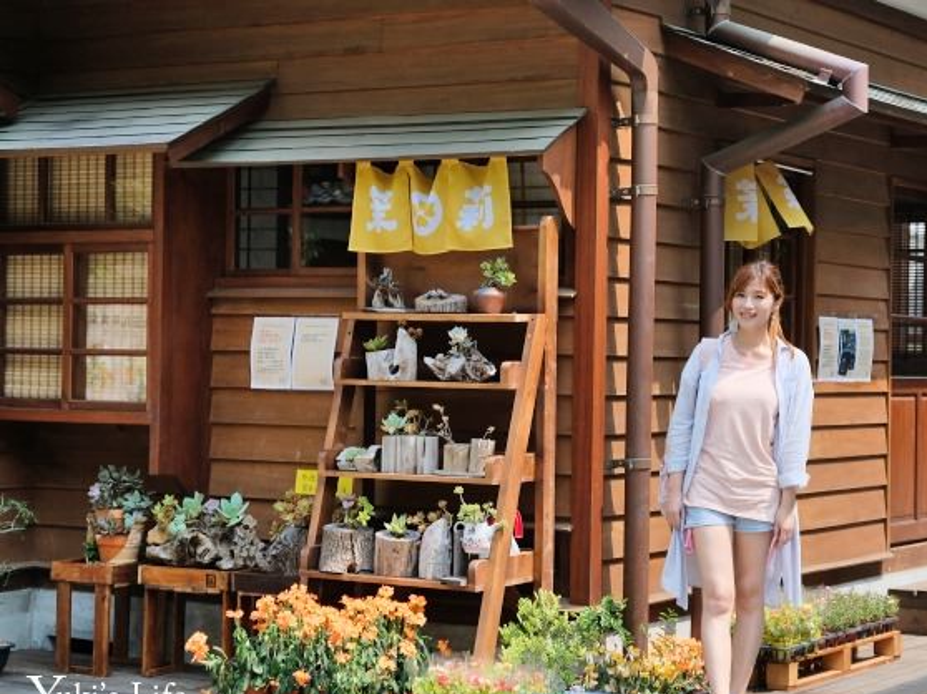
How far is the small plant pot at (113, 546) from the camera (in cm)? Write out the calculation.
Edges: (96, 542), (126, 542)
Real size ≈ 16.3 cm
Size in pixels = 126 − 96 = 30 px
Focal length ≈ 1920 px
Depth = focal length × real size / size in pixels = 1920 × 16.3 / 30 = 1043.2 cm
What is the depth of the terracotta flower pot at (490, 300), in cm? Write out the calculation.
Edges: (473, 299), (506, 299)
Real size ≈ 16.0 cm
Size in pixels = 506 − 473 = 33 px
Depth = focal length × real size / size in pixels = 1920 × 16.0 / 33 = 930.9 cm
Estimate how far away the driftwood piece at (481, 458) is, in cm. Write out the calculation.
Edges: (481, 438), (481, 475)
Real size ≈ 18.0 cm
Size in pixels = 475 − 438 = 37 px
Depth = focal length × real size / size in pixels = 1920 × 18.0 / 37 = 934.1 cm
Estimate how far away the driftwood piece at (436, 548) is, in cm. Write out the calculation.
Edges: (438, 517), (438, 580)
Real size ≈ 29.7 cm
Size in pixels = 580 − 517 = 63 px
Depth = focal length × real size / size in pixels = 1920 × 29.7 / 63 = 905.1 cm
